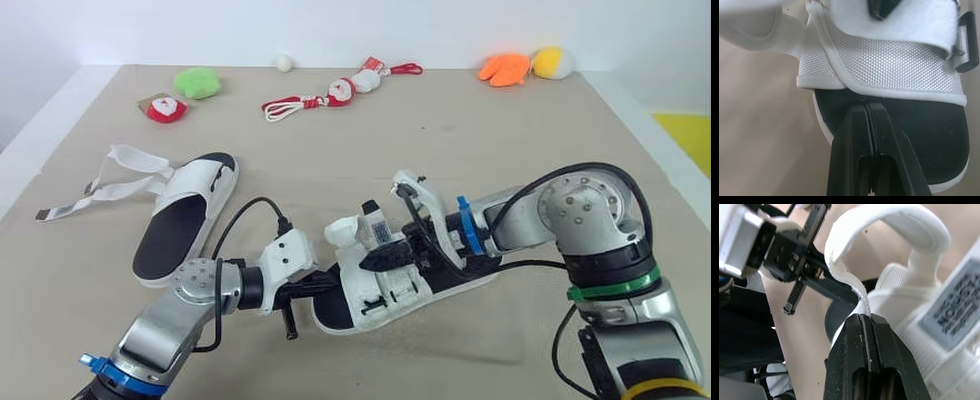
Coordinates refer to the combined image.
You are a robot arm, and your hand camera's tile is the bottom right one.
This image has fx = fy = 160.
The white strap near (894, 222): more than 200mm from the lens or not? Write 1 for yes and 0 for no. 0
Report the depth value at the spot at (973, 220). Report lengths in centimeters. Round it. 12cm
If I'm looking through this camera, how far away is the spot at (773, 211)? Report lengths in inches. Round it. 6in
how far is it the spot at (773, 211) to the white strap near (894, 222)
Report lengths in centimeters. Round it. 14cm
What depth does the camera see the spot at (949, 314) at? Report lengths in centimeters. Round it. 8cm
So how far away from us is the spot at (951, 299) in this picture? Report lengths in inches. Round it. 3in
